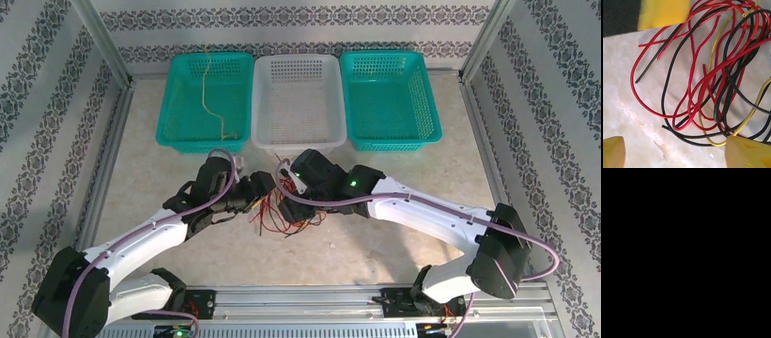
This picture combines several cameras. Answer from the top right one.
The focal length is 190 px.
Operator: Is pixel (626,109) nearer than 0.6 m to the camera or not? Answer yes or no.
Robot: yes
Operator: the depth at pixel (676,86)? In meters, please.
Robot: 0.244 m
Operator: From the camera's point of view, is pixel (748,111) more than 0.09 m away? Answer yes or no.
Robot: yes
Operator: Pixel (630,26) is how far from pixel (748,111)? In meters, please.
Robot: 0.196 m
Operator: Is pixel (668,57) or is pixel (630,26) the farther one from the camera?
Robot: pixel (668,57)
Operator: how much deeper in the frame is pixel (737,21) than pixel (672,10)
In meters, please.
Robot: 0.156 m
